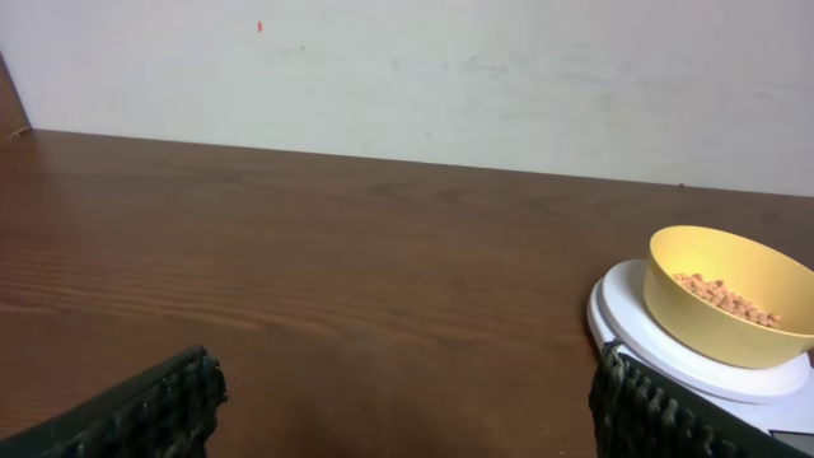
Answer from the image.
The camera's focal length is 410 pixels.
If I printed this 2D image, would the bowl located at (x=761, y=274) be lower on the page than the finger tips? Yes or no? no
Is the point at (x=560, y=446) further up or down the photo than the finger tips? down
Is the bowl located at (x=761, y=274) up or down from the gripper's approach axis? down
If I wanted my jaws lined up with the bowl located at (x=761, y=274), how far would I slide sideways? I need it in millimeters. right 273 mm
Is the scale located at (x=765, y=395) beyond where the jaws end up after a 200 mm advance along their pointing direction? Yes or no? no
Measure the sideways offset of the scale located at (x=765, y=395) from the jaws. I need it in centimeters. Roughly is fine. right 22 cm
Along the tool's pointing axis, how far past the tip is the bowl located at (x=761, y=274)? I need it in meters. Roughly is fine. 0.20 m
